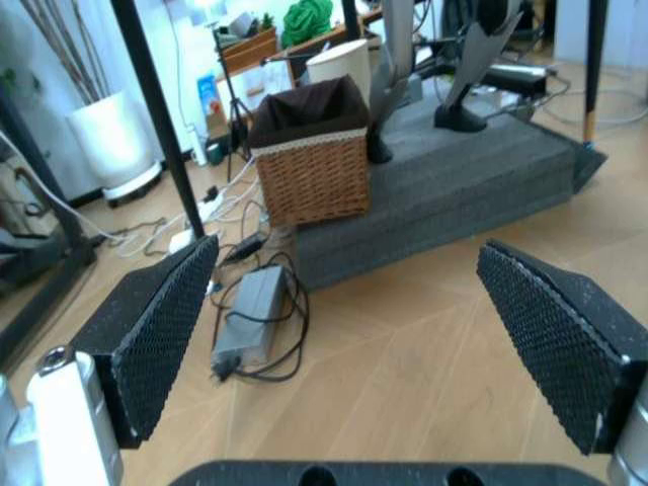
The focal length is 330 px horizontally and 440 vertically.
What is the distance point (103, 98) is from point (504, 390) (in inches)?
92.25

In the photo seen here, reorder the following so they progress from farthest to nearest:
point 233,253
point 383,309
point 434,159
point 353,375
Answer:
point 233,253
point 434,159
point 383,309
point 353,375

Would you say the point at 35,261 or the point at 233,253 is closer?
the point at 233,253

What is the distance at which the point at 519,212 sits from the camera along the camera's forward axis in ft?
2.957

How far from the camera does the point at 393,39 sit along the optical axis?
0.880m

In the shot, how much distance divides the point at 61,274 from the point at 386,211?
1.442m

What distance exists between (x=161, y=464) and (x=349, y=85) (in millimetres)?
944

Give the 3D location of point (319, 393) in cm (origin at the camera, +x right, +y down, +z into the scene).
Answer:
(-1.1, 23.9, 69.7)

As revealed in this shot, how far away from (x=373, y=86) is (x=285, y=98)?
1.067ft

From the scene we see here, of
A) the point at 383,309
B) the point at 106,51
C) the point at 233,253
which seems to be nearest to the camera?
the point at 383,309

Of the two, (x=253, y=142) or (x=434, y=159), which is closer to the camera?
(x=253, y=142)

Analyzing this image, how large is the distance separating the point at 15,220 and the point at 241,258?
1.570 metres

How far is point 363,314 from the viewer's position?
2.693ft

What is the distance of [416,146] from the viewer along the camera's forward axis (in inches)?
45.54

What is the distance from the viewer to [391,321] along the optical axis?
78.0 cm

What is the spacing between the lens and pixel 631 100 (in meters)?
1.197

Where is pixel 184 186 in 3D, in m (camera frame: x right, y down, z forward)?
(-0.393, -0.119, 0.922)

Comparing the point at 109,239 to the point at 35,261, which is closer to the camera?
the point at 35,261

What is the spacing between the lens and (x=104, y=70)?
2.278 meters

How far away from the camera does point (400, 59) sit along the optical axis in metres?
0.904

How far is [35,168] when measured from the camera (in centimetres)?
141.5

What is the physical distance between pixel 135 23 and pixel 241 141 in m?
1.507

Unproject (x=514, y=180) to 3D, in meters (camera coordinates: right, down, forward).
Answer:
(0.505, -0.124, 0.875)
